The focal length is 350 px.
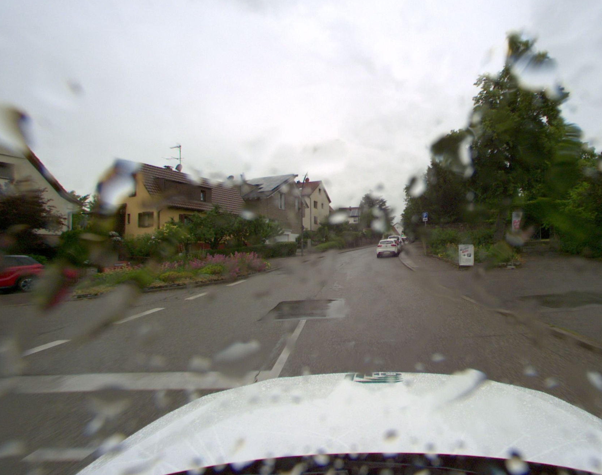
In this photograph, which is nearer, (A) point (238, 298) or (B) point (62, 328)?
(B) point (62, 328)

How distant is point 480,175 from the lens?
18.4m

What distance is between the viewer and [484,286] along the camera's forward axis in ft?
30.7

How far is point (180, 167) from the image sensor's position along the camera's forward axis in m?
34.0

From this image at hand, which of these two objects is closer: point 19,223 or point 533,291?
point 533,291

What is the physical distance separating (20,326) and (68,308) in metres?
2.15

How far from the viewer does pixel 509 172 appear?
1890cm

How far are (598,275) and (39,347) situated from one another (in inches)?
538

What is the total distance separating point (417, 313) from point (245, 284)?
28.0 ft

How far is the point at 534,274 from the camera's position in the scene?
1062cm

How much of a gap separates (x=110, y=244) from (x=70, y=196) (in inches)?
240

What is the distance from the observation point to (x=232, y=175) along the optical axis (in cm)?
4910

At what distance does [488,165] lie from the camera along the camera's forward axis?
63.3ft

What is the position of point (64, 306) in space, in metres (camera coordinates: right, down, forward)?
(-6.52, 1.95, 11.52)

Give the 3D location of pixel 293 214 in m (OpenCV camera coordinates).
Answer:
(-0.55, -3.15, 50.92)

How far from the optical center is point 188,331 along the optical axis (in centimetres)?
700

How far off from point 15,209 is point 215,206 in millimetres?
11477

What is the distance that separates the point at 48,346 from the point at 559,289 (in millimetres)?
10578

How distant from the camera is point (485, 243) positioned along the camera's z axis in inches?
790

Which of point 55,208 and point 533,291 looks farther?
point 55,208

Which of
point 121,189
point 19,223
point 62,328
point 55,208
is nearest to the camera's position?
point 62,328

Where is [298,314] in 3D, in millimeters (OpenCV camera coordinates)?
(12, 1622, 7621)

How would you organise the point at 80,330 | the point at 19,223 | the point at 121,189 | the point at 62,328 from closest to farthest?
1. the point at 80,330
2. the point at 62,328
3. the point at 19,223
4. the point at 121,189
